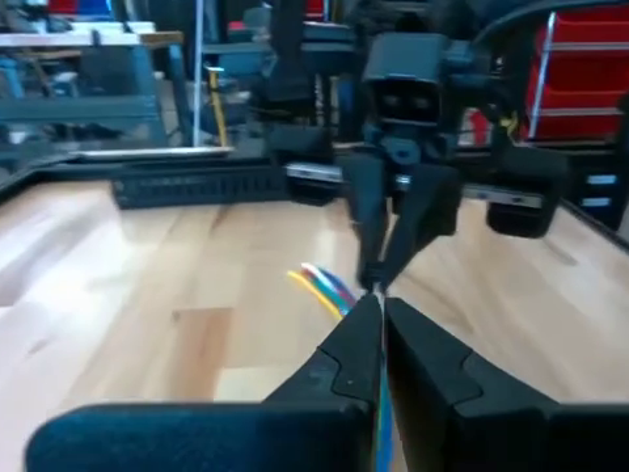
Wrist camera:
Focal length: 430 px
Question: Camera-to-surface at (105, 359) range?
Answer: 30.7 cm

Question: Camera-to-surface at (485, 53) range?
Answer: 23.3 cm

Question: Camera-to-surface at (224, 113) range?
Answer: 120.2 cm

